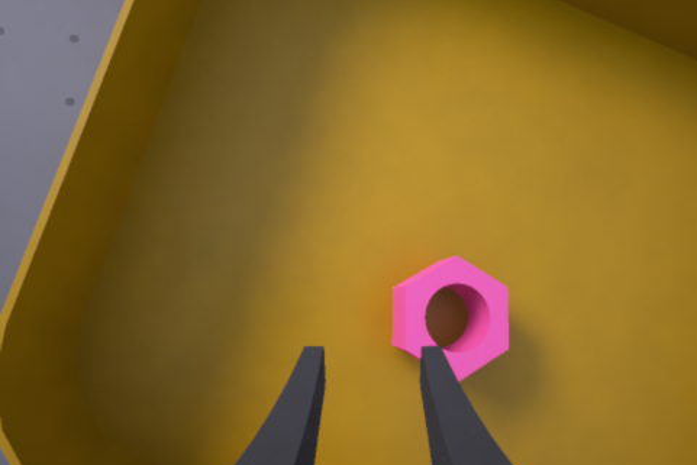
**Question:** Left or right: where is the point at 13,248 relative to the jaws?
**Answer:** left

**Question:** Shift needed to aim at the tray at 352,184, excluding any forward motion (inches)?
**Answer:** left by 0.3, up by 1.0

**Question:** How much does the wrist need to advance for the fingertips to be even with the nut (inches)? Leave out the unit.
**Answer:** 2.5

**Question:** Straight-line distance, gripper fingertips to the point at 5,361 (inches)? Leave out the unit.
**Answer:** 3.7

